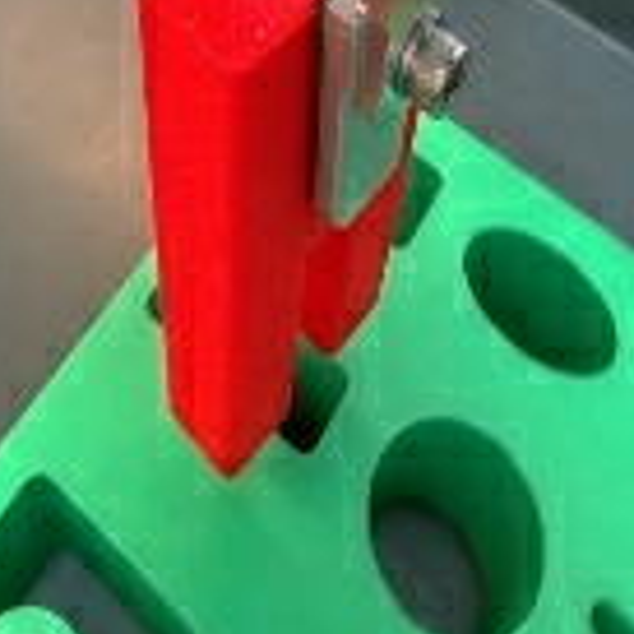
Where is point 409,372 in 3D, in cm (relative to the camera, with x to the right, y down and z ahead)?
(3.0, 1.3, 23.8)

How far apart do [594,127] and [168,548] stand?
0.273 m

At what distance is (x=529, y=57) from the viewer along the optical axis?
0.384 m

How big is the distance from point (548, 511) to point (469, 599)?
0.050 meters

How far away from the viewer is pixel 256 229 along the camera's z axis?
0.448 feet

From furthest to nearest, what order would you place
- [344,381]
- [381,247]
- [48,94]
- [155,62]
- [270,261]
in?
1. [48,94]
2. [344,381]
3. [381,247]
4. [270,261]
5. [155,62]

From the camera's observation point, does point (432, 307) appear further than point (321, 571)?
Yes

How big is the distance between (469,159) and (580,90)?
0.132m

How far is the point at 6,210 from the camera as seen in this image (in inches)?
11.83

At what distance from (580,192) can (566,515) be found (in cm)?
16.0

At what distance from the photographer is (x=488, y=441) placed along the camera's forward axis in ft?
0.769

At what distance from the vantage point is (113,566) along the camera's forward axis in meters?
0.218

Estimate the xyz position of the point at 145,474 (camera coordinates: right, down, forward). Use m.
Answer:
(-0.051, 0.035, 0.212)

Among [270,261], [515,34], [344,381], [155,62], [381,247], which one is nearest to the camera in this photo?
[155,62]

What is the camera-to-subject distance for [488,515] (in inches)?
9.92

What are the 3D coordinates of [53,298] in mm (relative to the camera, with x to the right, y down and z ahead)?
(-108, -6, 287)

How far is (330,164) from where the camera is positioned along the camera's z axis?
133 millimetres

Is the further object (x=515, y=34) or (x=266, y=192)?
(x=515, y=34)

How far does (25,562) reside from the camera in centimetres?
22.7

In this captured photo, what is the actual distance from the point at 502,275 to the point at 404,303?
54 millimetres

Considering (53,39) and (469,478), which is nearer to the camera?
(469,478)

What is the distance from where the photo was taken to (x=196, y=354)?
0.538 feet

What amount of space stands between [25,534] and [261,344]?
0.106 meters
